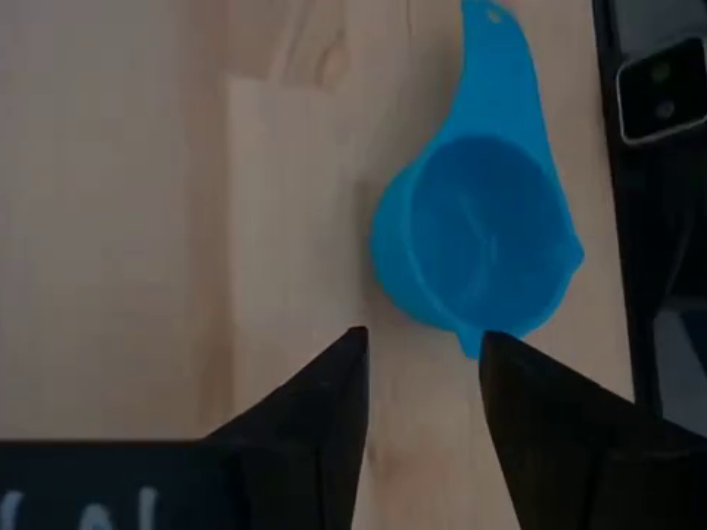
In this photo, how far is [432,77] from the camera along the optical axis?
0.677ft

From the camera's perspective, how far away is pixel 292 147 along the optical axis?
177 millimetres

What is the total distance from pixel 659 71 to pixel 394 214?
0.553ft

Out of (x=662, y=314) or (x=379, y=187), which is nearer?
(x=379, y=187)

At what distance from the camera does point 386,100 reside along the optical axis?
0.196 m

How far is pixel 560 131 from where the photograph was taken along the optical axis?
0.774ft

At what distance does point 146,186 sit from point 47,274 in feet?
0.125

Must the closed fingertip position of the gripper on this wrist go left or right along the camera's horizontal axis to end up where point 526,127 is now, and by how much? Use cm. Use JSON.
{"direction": "right", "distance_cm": 4.5}

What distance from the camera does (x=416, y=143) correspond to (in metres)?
0.199

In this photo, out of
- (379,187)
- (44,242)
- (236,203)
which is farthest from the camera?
(379,187)

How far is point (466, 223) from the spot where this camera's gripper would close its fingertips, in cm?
8.1

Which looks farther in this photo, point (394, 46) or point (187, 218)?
point (394, 46)

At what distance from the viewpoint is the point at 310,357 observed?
0.560ft

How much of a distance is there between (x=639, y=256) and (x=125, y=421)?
0.242 meters

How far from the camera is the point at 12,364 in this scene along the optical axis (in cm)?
13.7

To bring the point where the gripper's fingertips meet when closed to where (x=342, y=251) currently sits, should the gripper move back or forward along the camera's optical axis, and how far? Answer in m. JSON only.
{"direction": "forward", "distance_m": 0.072}

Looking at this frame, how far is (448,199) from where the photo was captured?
0.171 metres

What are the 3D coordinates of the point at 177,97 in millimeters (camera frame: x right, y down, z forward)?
(-58, -56, 163)

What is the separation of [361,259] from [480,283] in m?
0.046

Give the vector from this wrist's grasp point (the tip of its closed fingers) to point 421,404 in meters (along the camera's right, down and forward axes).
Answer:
(0.009, 0.035, 0.078)

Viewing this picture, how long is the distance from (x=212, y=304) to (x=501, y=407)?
10.4 cm

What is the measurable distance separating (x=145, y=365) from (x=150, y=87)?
8.9 cm

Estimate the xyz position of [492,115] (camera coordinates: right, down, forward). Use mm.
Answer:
(49, -52, 164)

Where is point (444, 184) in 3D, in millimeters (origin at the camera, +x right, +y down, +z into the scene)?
(32, -28, 166)

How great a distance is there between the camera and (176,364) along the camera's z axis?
153 millimetres

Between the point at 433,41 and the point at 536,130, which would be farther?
the point at 433,41

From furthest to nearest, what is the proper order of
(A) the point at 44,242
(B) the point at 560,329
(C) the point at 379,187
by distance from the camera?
(B) the point at 560,329 → (C) the point at 379,187 → (A) the point at 44,242
